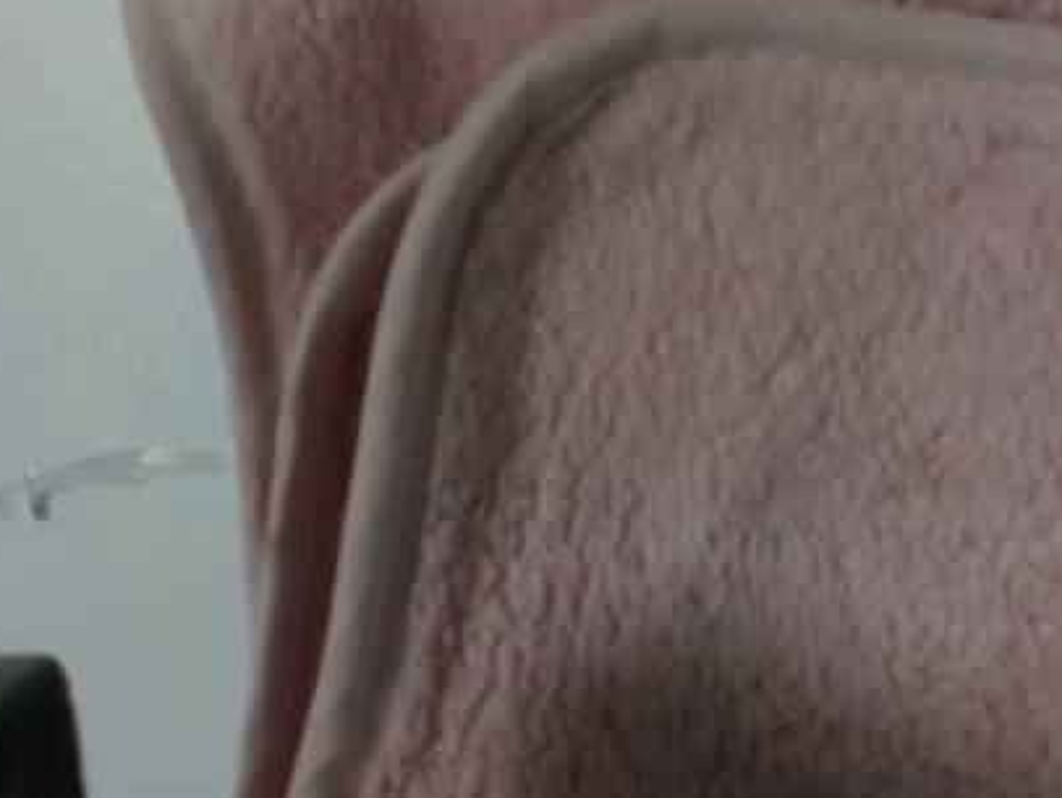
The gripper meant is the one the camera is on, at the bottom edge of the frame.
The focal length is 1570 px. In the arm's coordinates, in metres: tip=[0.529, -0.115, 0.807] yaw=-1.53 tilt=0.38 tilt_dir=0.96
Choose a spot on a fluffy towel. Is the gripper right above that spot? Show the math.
Fluffy towel: at (906, 419)
Spot straight below the gripper: (807, 586)
Gap right in the picture ≈ 0.009 m
Gap up in the picture ≈ 0.018 m
Picture right, in the arm's axes = (cos(yaw), sin(yaw)) = (cos(-1.53), sin(-1.53)) = (0.041, -0.999)
Picture up, in the arm's axes = (-sin(yaw), cos(yaw)) = (0.999, 0.041)
Move = gap right × picture right + gap up × picture up = 0.009 × (0.041, -0.999) + 0.018 × (0.999, 0.041) = (0.018, -0.008) m
New position = tip + move = (0.529, -0.115) + (0.018, -0.008) = (0.547, -0.123) m
Distance to move = √(0.018² + (-0.008)²) = 0.01970 m
Lined up (within 0.02 m)? 0.01970 < 0.02, so yes
